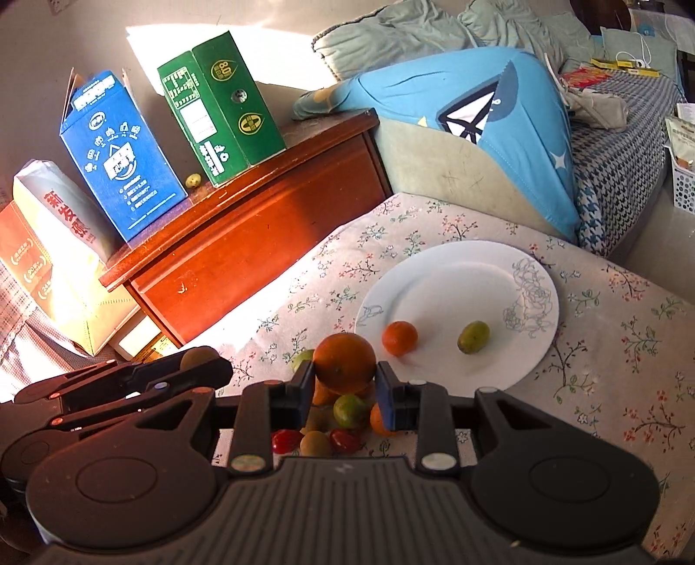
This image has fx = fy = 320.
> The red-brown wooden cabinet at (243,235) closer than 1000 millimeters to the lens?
Yes.
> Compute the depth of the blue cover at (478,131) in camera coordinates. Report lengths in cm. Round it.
Roughly 32 centimeters.
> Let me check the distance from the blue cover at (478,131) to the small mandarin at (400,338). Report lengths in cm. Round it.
Roughly 25 centimeters.
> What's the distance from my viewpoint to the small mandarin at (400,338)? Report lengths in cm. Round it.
Roughly 28 centimeters.
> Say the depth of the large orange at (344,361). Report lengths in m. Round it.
Roughly 0.14 meters.
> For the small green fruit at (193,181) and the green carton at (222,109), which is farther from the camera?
The small green fruit.
